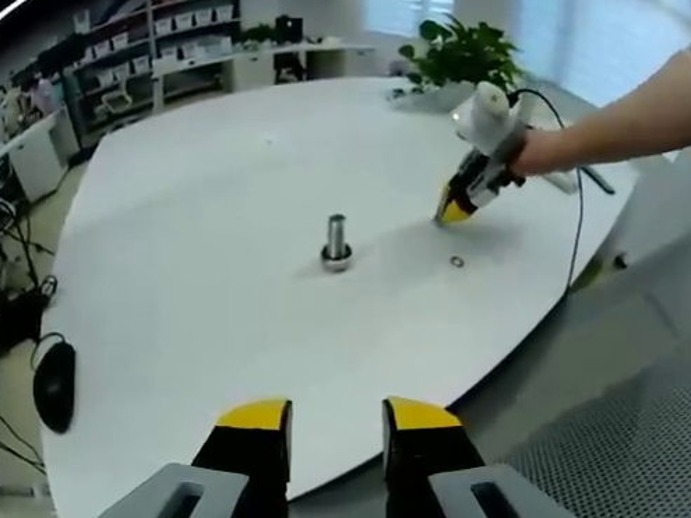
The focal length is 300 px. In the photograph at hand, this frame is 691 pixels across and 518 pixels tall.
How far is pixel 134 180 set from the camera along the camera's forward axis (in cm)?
49.9

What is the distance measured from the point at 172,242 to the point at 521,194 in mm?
644

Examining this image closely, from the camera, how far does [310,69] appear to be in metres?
3.408

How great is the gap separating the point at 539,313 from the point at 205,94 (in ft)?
15.848

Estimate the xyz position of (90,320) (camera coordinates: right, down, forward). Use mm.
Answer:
(-327, 76, 268)

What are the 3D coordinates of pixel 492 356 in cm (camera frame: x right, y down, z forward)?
(15.8, 10.3, 27.8)

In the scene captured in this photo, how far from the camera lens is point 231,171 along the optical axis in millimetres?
514

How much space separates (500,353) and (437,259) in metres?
0.149

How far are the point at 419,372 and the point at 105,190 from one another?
68.8cm

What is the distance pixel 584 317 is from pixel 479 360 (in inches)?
8.28

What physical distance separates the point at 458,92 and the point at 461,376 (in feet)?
3.031

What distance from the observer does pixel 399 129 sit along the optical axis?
0.704 m

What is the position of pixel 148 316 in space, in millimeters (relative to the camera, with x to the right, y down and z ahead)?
(-229, 65, 286)

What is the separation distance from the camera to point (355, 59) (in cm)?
278.9

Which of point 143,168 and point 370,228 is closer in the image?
point 370,228

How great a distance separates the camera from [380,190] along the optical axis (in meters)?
0.482

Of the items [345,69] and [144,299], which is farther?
[345,69]

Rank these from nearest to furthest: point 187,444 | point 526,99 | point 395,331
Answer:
point 187,444 < point 395,331 < point 526,99

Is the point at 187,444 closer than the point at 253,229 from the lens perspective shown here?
Yes

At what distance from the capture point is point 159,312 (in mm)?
291

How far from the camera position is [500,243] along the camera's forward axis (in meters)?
0.408

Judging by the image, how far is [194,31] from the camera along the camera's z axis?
3309 mm

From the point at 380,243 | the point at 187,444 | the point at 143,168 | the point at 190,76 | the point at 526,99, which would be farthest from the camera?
the point at 190,76
